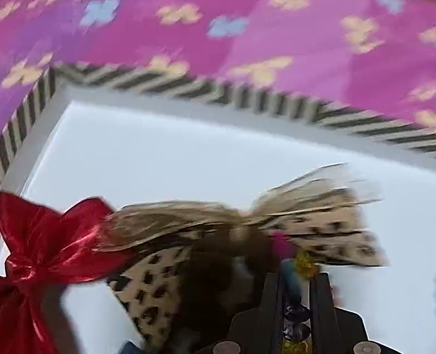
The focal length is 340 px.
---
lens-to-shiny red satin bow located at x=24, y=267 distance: 14.0 cm
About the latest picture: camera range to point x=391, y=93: 24.6 cm
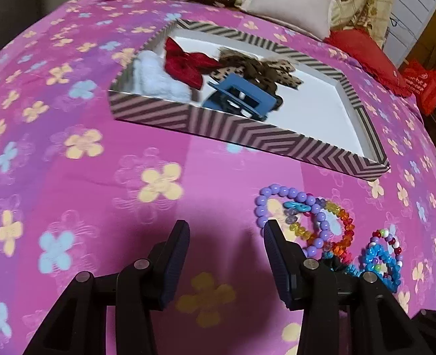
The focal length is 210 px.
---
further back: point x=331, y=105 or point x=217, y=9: Point x=217, y=9
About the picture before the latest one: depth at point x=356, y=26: 30.1 cm
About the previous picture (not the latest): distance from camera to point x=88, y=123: 22.3 cm
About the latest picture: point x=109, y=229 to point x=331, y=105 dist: 35.1 cm
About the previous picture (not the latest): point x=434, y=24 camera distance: 32.7 cm
